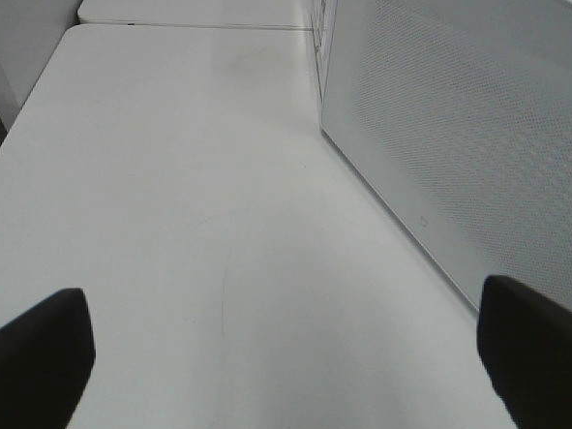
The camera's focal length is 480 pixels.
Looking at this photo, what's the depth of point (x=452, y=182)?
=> 0.368 meters or so.
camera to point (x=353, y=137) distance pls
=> It's 0.481 meters away.
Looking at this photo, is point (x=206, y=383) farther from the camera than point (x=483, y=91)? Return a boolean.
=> true
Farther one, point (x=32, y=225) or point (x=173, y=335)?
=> Looks like point (x=32, y=225).
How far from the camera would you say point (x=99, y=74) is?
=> It's about 0.602 meters away.
